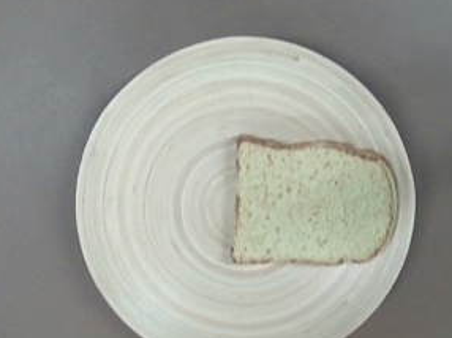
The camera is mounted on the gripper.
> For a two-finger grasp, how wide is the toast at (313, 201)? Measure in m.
About 0.142 m across.
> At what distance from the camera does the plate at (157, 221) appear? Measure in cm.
Approximately 57.4 cm.
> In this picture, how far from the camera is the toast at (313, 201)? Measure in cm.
Roughly 55.1 cm.
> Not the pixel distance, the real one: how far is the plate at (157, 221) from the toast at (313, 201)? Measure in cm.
About 14.6 cm.
